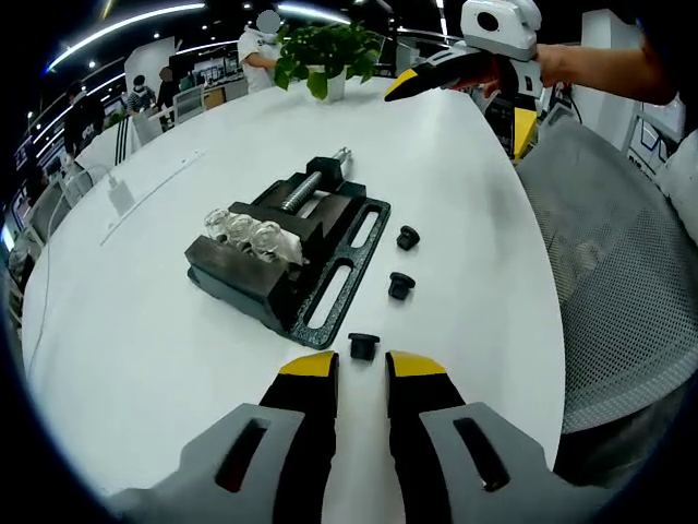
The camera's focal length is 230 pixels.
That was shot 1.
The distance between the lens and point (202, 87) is 1887 millimetres.
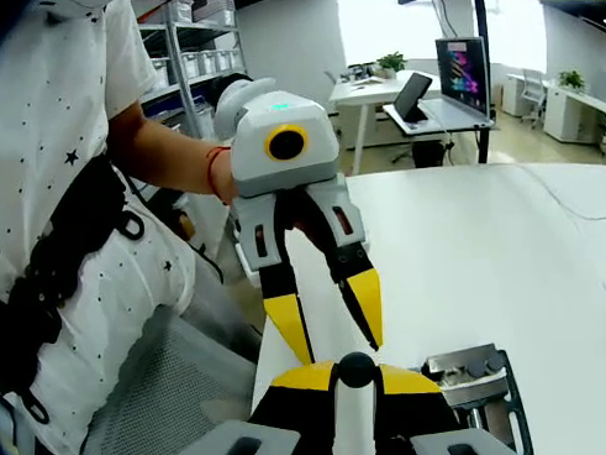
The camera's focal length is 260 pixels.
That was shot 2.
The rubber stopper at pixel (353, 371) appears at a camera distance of 107 millimetres.
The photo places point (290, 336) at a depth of 147 millimetres.
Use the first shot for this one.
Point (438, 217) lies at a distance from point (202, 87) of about 3449 millimetres.
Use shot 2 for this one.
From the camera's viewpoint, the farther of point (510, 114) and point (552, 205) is point (510, 114).
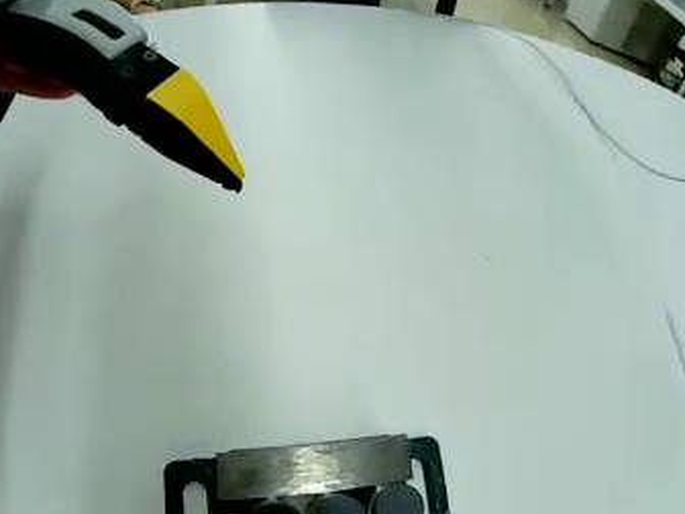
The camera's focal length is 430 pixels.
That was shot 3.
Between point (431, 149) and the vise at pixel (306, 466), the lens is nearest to the vise at pixel (306, 466).
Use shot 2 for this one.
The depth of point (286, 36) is 3338 millimetres.
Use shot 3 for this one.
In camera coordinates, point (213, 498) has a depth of 169 millimetres.
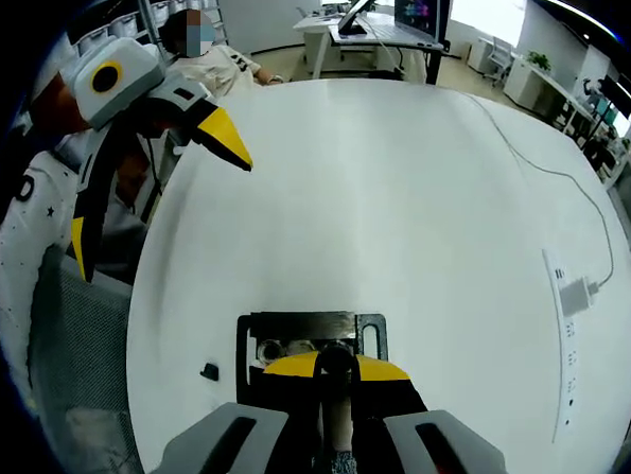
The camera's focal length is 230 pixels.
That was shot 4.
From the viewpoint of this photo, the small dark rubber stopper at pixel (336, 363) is 111 millimetres away.
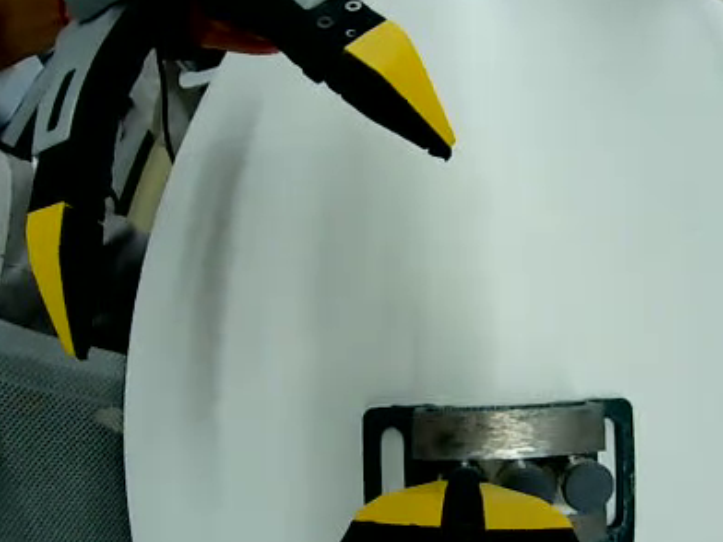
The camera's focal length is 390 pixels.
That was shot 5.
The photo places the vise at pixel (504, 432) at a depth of 132 millimetres.
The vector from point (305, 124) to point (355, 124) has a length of 39 millimetres.
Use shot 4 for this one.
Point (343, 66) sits 2081 millimetres from the camera.
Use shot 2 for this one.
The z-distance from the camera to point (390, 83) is 2069 millimetres.
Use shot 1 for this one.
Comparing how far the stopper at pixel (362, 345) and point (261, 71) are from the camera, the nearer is the stopper at pixel (362, 345).
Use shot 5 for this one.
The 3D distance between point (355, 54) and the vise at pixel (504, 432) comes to 142 millimetres.
